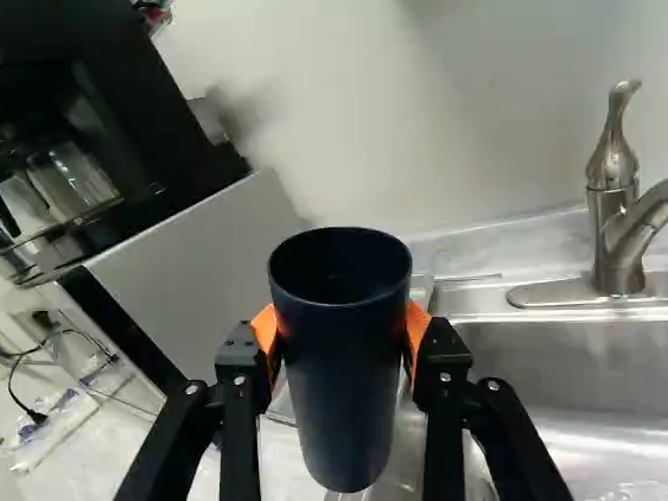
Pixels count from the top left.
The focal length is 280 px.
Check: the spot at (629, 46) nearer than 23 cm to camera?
no

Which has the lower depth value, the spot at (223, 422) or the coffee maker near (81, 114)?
the spot at (223, 422)

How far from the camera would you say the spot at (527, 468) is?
8.7 cm

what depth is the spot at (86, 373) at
76.9 cm

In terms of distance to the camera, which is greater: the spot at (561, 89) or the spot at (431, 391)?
the spot at (561, 89)

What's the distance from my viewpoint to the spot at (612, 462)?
36.5 cm

